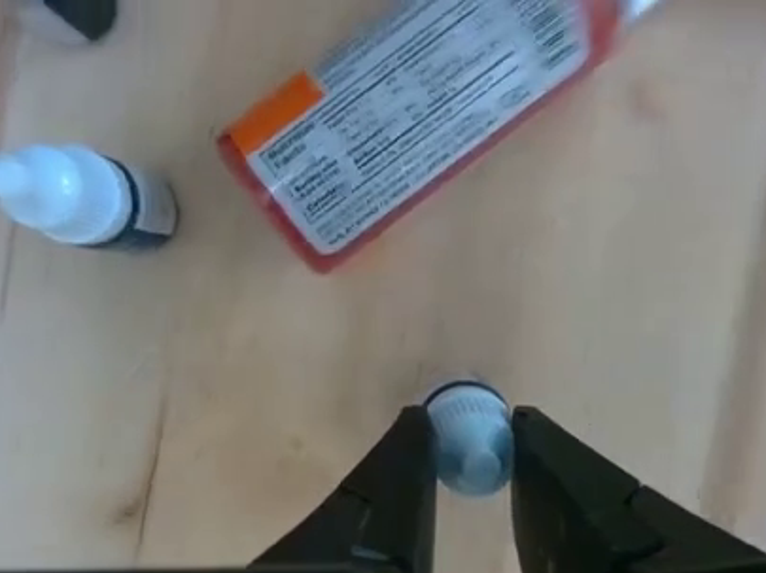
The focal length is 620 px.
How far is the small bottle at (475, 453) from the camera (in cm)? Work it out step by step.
Real span: about 2.0 cm
Edges: (463, 381), (483, 497)
Span in the image = sqrt((483 - 463)^2 + (497 - 381)^2) = 118 px
Distance from the camera = focal length * real span / span in the image = 620 * 2.0 / 118 = 10.5 cm
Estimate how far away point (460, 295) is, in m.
0.145
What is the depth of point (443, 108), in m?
0.109
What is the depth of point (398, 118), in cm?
10.8
